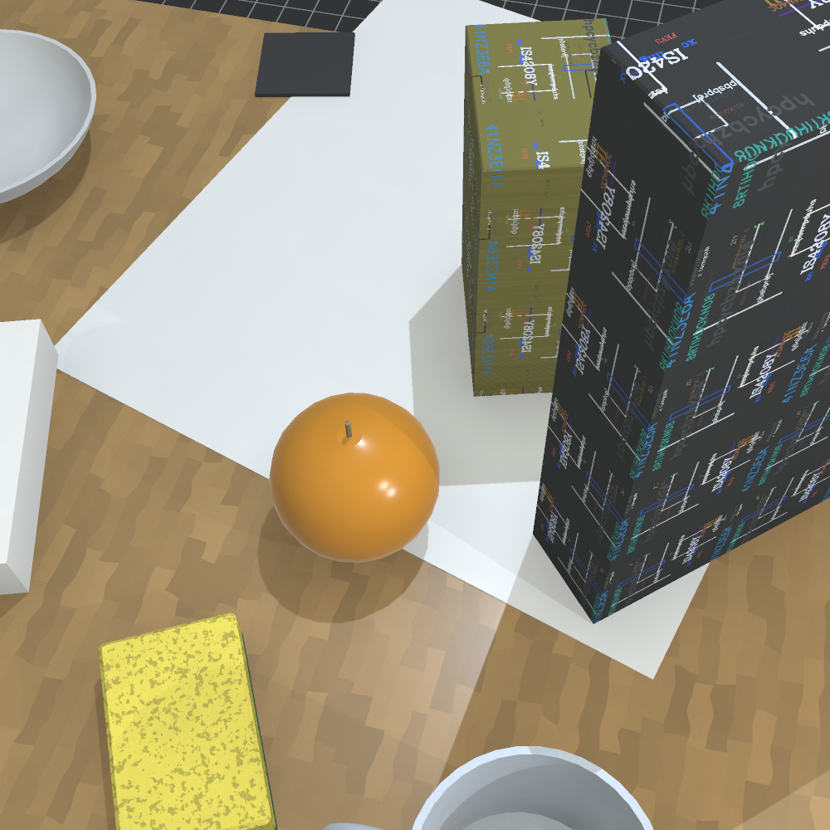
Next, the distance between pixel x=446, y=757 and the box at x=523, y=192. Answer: 24.8 centimetres.
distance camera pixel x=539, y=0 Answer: 212.7 centimetres.
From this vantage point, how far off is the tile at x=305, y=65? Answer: 73.8 centimetres.
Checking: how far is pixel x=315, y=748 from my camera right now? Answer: 48.6 centimetres.
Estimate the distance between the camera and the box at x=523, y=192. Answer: 46.2 centimetres.
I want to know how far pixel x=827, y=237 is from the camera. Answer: 33.0 centimetres.
